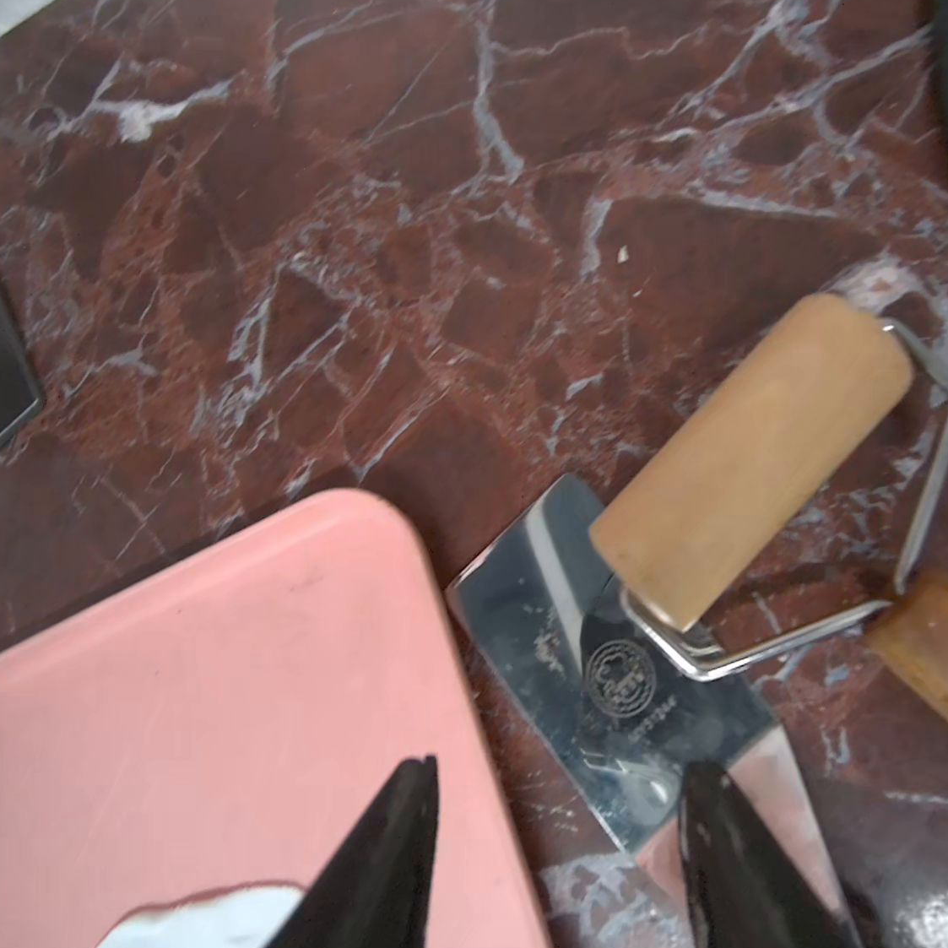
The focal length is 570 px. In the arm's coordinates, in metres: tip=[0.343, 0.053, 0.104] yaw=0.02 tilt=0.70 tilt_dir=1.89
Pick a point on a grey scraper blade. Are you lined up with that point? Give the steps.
Grey scraper blade: at (621, 716)
Where the gripper would land if it went straight down: (628, 686)
Gap right in the picture ~ -0.002 m
Gap up in the picture ~ -0.009 m
Picture right, in the arm's axes = (cos(yaw), sin(yaw)) = (cos(0.02), sin(0.02)) = (1.000, 0.020)
Picture up, in the arm's axes = (-sin(yaw), cos(yaw)) = (-0.020, 1.000)
Move = gap right * picture right + gap up * picture up = -0.002 * (1.000, 0.020) + (-0.009) * (-0.020, 1.000) = (-0.002, -0.009) m
Target = tip + move = (0.343, 0.053) + (-0.002, -0.009) = (0.341, 0.044) m
Distance to move = sqrt((-0.002)**2 + (-0.009)**2) = 0.009 m
Lined up (within 0.02 m)? 0.009 < 0.02, so yes
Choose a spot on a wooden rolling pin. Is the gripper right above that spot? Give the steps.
Wooden rolling pin: at (824, 378)
Where the gripper would land if it went straight down: (628, 686)
Gap right in the picture ~ 0.058 m
Gap up in the picture ~ 0.081 m
Picture right, in the arm's axes = (cos(yaw), sin(yaw)) = (cos(0.02), sin(0.02)) = (1.000, 0.020)
Picture up, in the arm's axes = (-sin(yaw), cos(yaw)) = (-0.020, 1.000)
Move = gap right * picture right + gap up * picture up = 0.058 * (1.000, 0.020) + 0.081 * (-0.020, 1.000) = (0.056, 0.082) m
Target = tip + move = (0.343, 0.053) + (0.056, 0.082) = (0.399, 0.135) m
Distance to move = sqrt(0.056**2 + 0.082**2) = 0.099 m
Lined up (within 0.02 m)? 0.099 >= 0.02, so no
